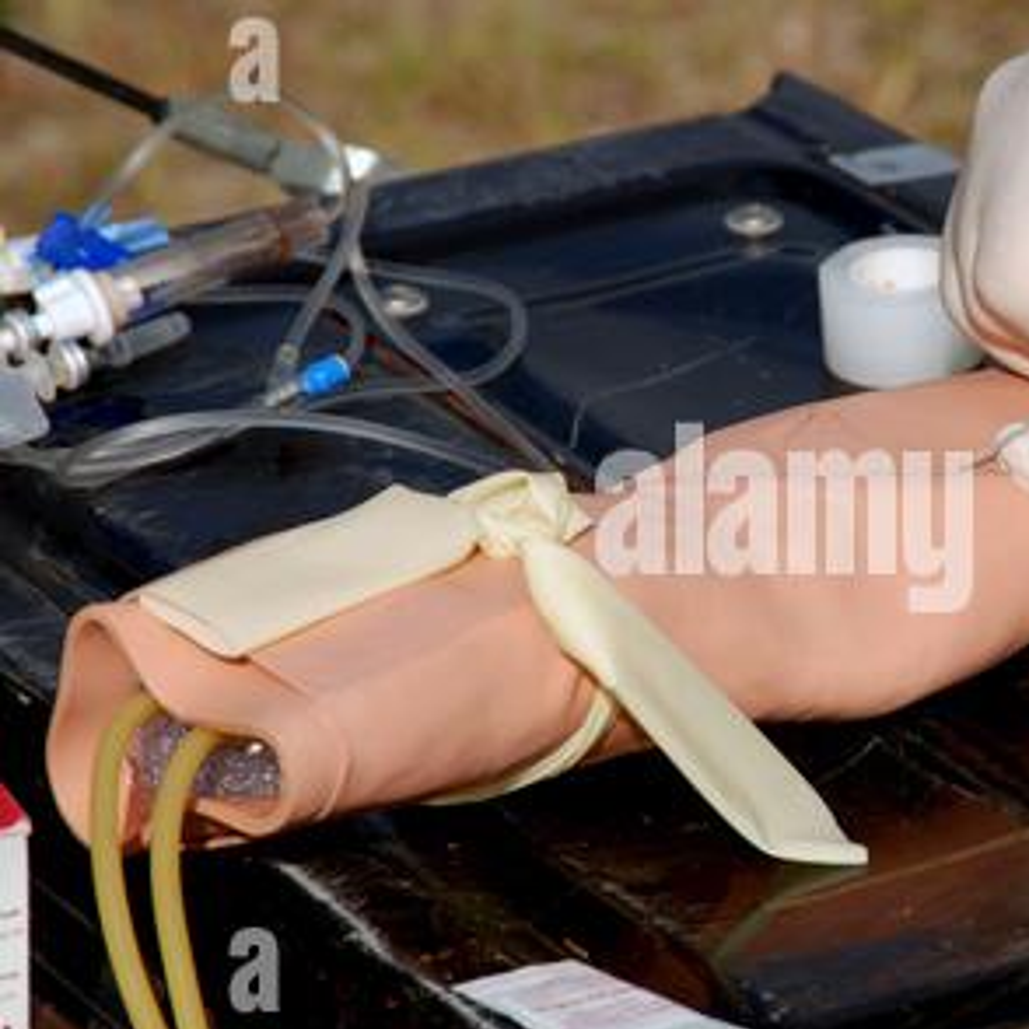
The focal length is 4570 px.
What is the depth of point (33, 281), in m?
1.760
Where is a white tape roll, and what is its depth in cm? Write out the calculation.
Pixel: (890, 316)
Edge pixels: (852, 246), (925, 379)
Apparent size = sqrt((925 - 852)^2 + (379 - 246)^2) = 152 px
True size: about 5.8 cm
Depth = focal length * true size / apparent size = 4570 * 5.8 / 152 = 174.4 cm
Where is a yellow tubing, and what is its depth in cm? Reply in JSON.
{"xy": [117, 880], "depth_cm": 137.8}
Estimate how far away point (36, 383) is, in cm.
171.6
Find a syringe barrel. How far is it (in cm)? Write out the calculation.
Pixel: (225, 253)
Edge pixels: (120, 281), (327, 215)
Apparent size = sqrt((327 - 120)^2 + (281 - 215)^2) = 217 px
True size: about 8.5 cm
Depth = focal length * true size / apparent size = 4570 * 8.5 / 217 = 179.0 cm
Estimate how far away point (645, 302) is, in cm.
182.3
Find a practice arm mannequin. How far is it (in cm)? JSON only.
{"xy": [512, 680], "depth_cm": 144.7}
